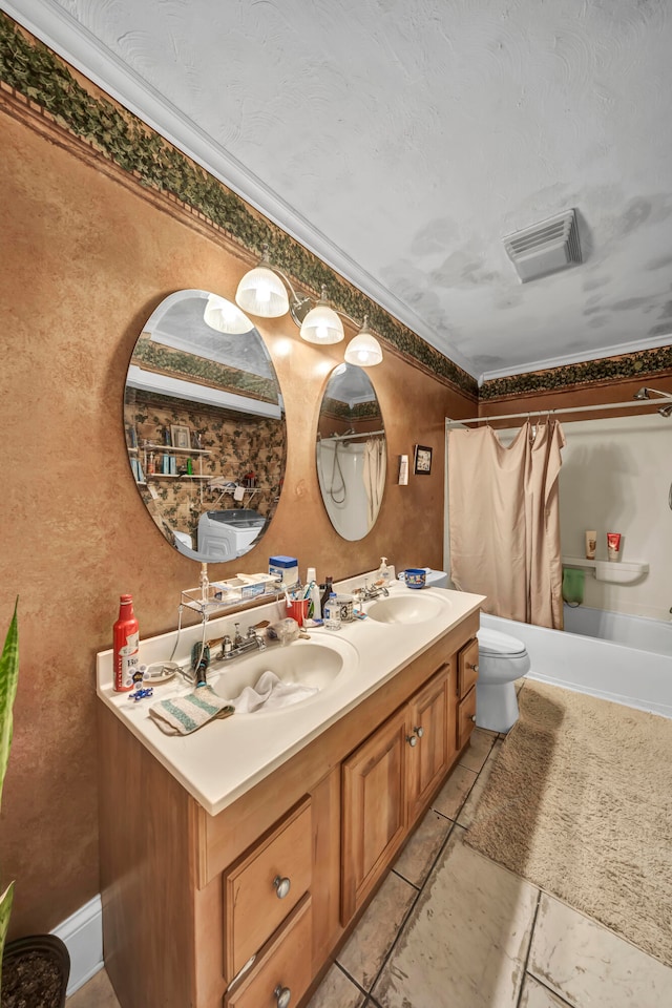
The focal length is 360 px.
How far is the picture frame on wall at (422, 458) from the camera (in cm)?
255.5
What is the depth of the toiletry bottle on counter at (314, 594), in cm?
146.1
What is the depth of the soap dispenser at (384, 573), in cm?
200.4
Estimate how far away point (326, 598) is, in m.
1.481
